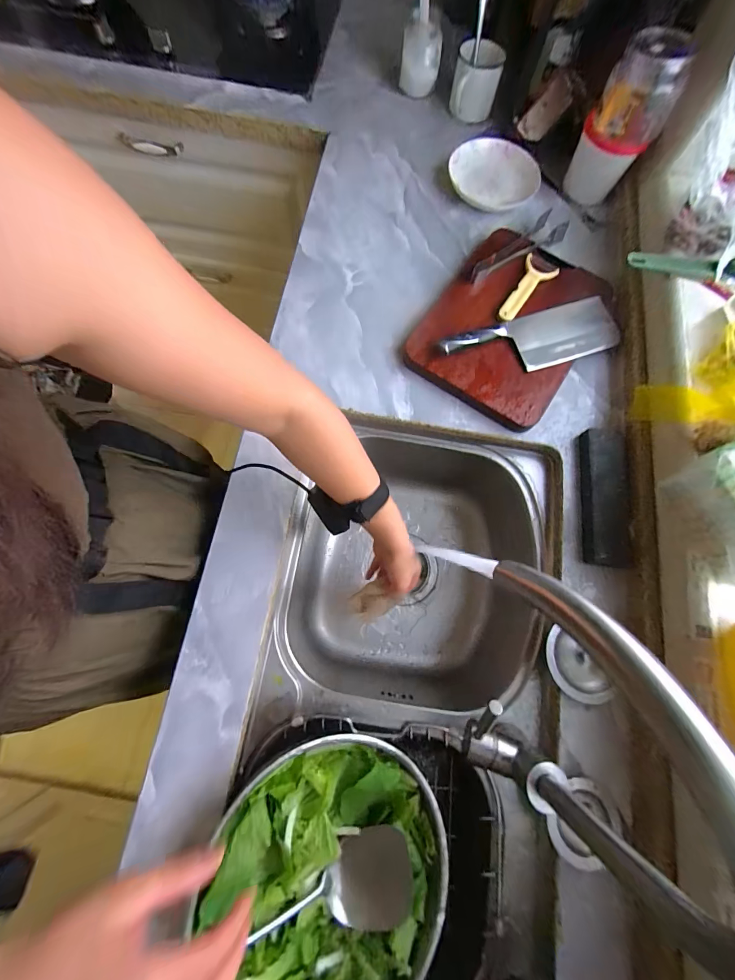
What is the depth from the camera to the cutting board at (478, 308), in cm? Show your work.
Opposite edges: (580, 267), (485, 416)
Actual size parallel to the image plane ≈ 29.8 cm
Size in pixels = √((580 − 485)² + (416 − 267)²) = 177 px
Focal length ≈ 360 px
Distance from the camera = focal length × actual size / size in pixels = 360 × 29.8 / 177 = 60.6 cm
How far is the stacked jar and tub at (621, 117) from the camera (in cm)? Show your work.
Opposite edges: (676, 29), (578, 206)
Actual size parallel to the image plane ≈ 35.9 cm
Size in pixels = √((676 − 578)² + (206 − 29)²) = 202 px
Distance from the camera = focal length × actual size / size in pixels = 360 × 35.9 / 202 = 64.0 cm
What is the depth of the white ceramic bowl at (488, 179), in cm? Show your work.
Opposite edges: (448, 174), (541, 174)
Actual size parallel to the image plane ≈ 18.2 cm
Size in pixels = 541 − 448 = 93 px
Distance from the camera = focal length × actual size / size in pixels = 360 × 18.2 / 93 = 70.5 cm
